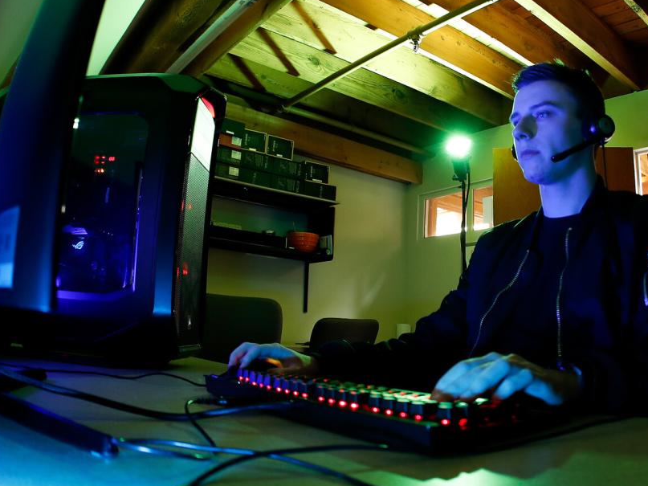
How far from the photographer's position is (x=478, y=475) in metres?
0.34

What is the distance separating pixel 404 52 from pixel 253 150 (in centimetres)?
137

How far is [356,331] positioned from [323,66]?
6.29ft

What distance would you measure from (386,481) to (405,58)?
4036 millimetres

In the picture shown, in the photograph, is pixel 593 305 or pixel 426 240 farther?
pixel 426 240

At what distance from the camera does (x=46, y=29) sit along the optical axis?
1.38ft

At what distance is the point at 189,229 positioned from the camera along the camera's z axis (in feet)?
3.71

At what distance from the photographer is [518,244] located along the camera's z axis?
1244 mm

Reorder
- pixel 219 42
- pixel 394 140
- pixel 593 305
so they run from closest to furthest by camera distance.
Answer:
pixel 593 305, pixel 219 42, pixel 394 140

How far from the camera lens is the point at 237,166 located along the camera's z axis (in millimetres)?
4311

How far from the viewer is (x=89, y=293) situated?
3.52 ft

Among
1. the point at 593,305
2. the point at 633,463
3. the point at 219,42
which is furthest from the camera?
the point at 219,42

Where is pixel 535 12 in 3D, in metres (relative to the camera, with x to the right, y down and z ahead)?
(1.26, -1.38, 3.11)

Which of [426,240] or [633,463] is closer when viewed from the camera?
[633,463]

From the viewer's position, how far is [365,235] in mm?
5405

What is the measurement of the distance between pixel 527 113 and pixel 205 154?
74 cm

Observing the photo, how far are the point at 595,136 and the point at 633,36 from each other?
3.19 meters

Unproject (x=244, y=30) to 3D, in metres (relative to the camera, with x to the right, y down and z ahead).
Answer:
(-0.44, -1.24, 3.29)

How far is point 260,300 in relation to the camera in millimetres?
2307

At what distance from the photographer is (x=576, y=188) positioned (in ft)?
3.90

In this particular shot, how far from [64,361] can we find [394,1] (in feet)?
9.64

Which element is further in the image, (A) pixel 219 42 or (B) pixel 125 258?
(A) pixel 219 42

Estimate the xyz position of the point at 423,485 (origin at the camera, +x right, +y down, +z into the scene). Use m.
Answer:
(0.06, 0.14, 0.32)
